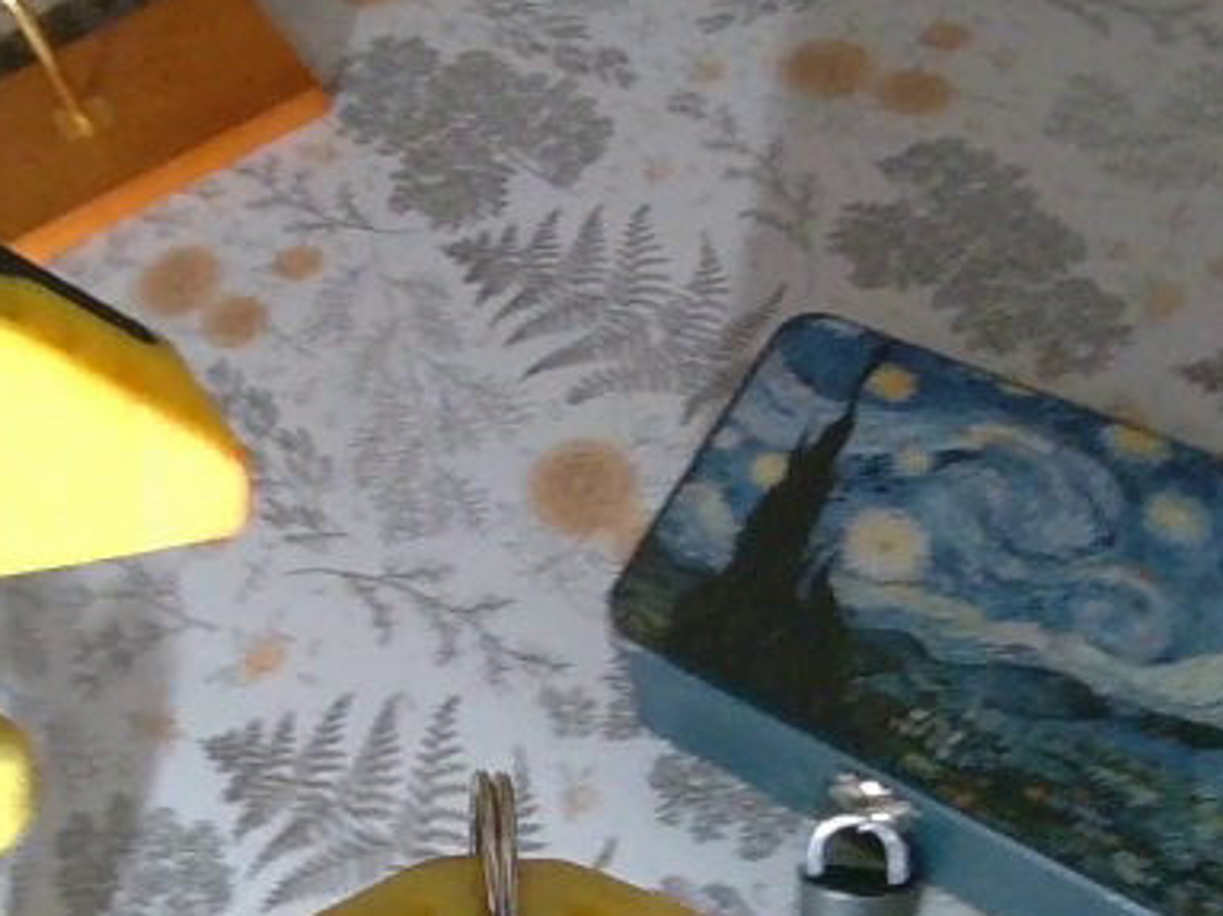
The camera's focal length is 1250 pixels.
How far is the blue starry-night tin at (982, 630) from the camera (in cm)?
35.7
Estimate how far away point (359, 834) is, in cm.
40.6
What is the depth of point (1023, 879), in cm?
31.5
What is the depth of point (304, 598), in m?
0.457
